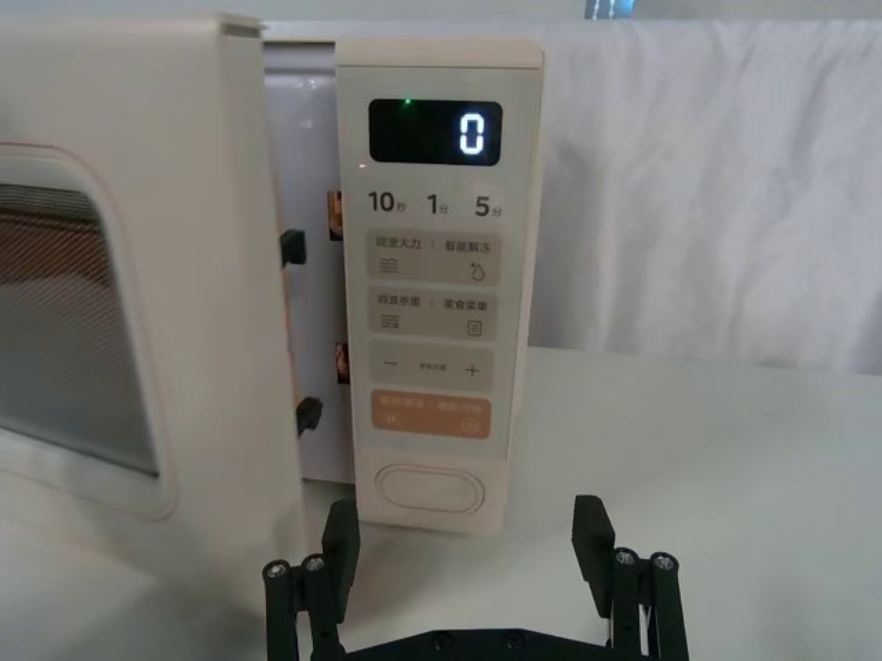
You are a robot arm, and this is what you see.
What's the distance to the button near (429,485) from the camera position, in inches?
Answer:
Approximately 11.2 inches.
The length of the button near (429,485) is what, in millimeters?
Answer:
Approximately 57 millimeters.
